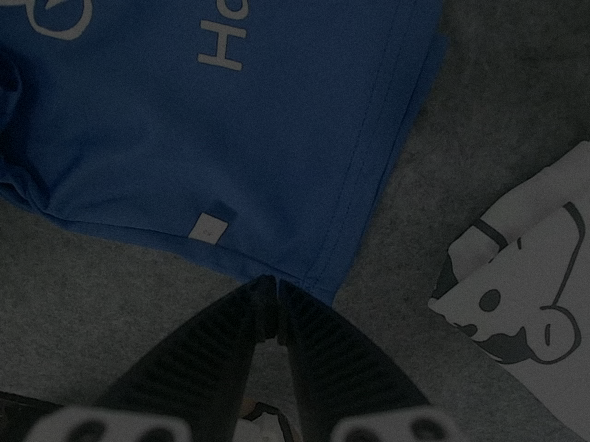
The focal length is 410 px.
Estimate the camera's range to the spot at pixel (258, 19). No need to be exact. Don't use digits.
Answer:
Eighteen centimetres.
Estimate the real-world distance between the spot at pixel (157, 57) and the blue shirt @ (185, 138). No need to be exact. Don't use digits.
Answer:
Four centimetres.
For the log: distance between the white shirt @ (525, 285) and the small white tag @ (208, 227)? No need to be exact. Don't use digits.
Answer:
Fifteen centimetres.
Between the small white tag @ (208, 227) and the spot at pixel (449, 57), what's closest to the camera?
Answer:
The spot at pixel (449, 57).
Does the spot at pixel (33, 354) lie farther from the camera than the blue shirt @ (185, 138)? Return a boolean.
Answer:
True
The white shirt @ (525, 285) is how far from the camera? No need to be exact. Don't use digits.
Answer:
Nineteen centimetres.
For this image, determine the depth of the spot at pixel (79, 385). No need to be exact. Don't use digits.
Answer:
Twenty-seven centimetres.
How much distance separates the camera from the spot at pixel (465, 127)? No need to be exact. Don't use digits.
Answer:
Twenty centimetres.
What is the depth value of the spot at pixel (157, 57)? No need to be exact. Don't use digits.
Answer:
Nineteen centimetres.
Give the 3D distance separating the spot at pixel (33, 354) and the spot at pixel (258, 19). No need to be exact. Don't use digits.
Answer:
Twenty-four centimetres.
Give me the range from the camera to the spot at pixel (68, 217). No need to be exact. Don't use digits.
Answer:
Twenty-one centimetres.
